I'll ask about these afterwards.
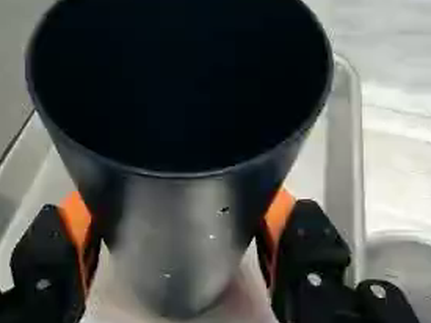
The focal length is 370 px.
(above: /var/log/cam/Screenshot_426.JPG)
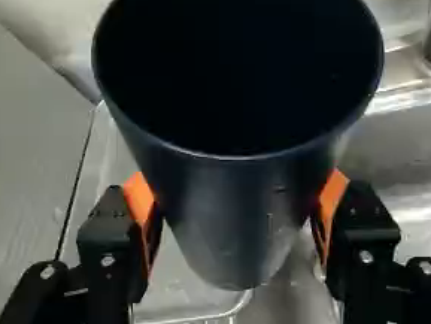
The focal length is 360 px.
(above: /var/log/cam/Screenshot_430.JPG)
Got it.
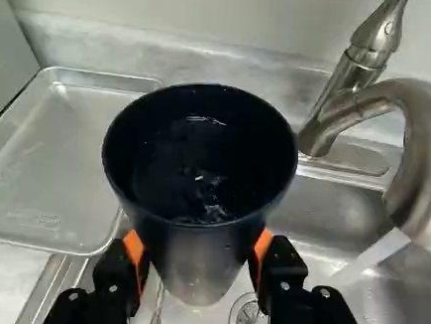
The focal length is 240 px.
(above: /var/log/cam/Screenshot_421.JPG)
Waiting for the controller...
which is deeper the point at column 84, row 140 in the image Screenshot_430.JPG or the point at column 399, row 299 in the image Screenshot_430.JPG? point at column 84, row 140 in the image Screenshot_430.JPG
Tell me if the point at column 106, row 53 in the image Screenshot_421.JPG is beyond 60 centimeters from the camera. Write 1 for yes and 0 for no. 0
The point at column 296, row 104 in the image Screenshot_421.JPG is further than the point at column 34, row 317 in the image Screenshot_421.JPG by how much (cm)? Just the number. 22.3
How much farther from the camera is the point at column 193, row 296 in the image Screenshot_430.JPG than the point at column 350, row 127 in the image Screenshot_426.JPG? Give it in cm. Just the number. 10.2
